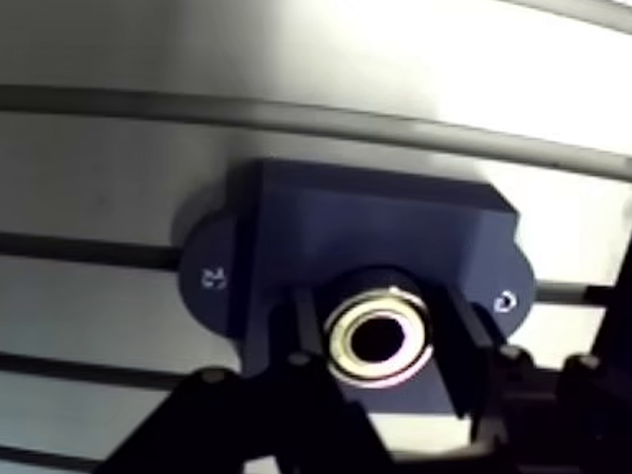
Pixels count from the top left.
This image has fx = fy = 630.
What's the depth of pixel (221, 381) in this frame, in mm?
=> Roughly 126 mm from the viewpoint.
What's the depth of pixel (483, 193) in this frame, in mm?
=> Roughly 189 mm from the viewpoint.
What's the depth of pixel (578, 204) in this frame, in mm?
=> Roughly 204 mm from the viewpoint.
